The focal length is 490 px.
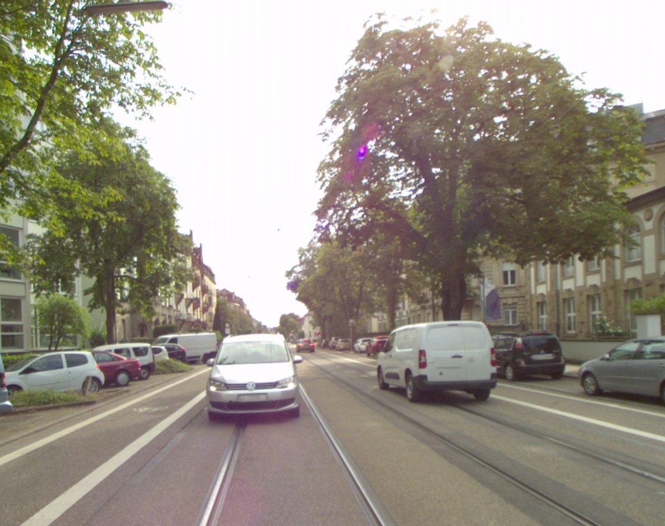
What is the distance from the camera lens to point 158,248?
26.0 meters

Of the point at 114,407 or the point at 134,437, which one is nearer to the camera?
the point at 134,437

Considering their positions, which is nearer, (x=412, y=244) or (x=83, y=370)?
(x=83, y=370)

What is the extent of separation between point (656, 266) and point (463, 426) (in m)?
22.4

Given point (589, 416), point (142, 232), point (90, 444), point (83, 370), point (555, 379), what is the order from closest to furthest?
1. point (90, 444)
2. point (589, 416)
3. point (83, 370)
4. point (555, 379)
5. point (142, 232)

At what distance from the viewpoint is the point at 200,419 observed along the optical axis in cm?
988

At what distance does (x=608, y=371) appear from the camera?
12158mm

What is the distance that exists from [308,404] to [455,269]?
13.3m

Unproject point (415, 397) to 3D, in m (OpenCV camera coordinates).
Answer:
(1.77, 2.98, 10.90)

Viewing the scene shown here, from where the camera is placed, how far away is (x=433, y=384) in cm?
975

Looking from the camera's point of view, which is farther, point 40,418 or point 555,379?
point 555,379

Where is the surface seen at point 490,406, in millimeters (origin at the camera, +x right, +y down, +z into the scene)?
(3458, 3266, 11267)

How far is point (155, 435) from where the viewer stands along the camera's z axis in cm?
817

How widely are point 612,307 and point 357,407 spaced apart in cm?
2337

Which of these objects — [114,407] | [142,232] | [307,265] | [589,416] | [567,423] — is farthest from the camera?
[307,265]

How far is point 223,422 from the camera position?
30.9 ft

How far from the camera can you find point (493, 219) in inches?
792

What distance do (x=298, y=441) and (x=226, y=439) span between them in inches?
49.7

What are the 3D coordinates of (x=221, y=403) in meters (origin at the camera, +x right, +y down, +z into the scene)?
(-2.02, 2.49, 8.31)

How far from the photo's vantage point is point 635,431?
339 inches

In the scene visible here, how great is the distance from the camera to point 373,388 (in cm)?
1532

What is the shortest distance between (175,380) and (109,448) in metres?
14.0

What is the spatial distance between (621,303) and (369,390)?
2003 cm
